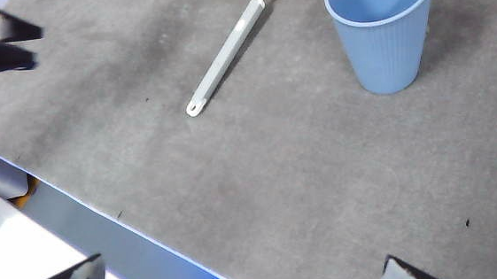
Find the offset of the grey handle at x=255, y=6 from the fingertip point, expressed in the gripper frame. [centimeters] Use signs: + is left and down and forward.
(-1.2, -10.1, 40.7)

